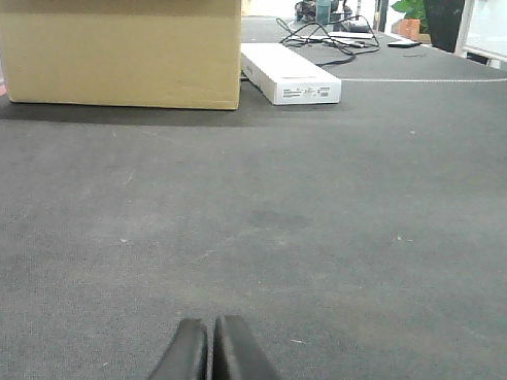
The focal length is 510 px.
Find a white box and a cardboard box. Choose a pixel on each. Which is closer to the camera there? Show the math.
White box: at (284, 76), depth ≈ 107.3 cm
Cardboard box: at (168, 54), depth ≈ 95.1 cm
Depths: 95.1 < 107.3
Closer: cardboard box
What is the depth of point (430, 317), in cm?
40.2
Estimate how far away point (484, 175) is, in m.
0.686
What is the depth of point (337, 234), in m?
0.527
